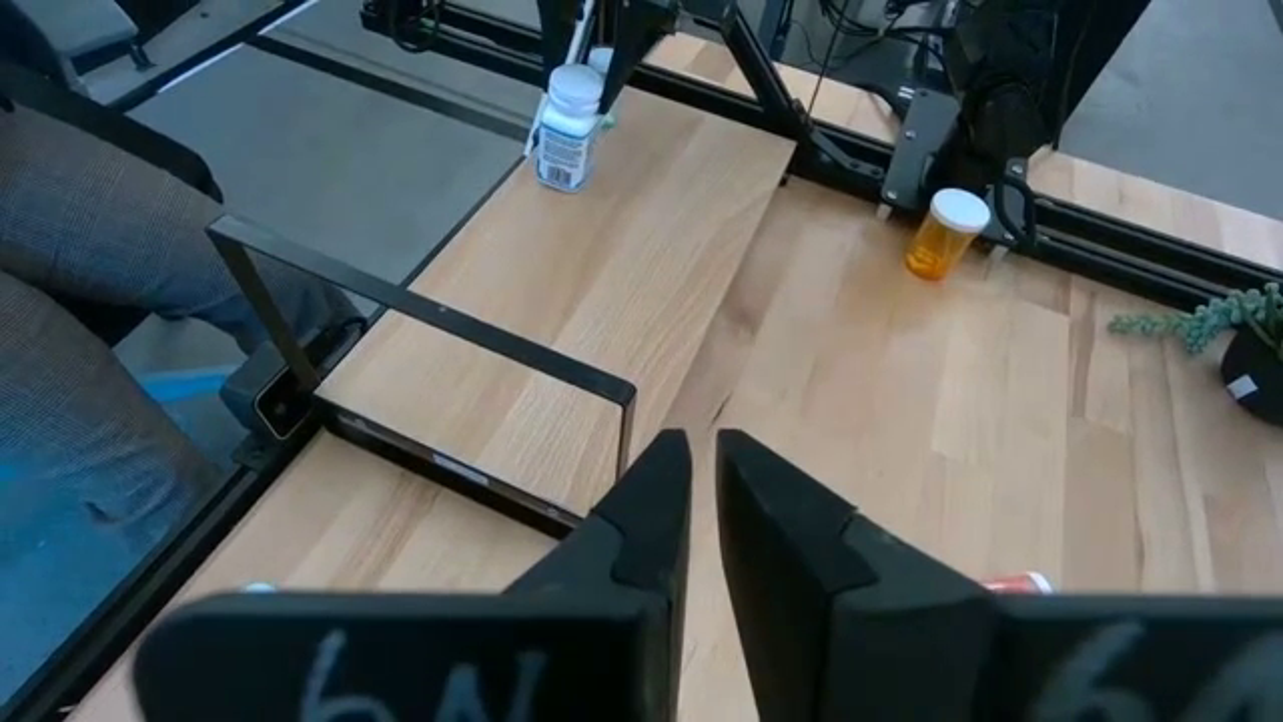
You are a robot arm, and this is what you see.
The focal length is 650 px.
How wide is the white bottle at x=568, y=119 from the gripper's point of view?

4.2 cm

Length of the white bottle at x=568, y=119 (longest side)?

9.4 cm

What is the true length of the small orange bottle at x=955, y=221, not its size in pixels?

7.7 cm

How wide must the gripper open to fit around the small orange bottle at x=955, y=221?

4.0 cm

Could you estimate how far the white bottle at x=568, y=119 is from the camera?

47.1 cm

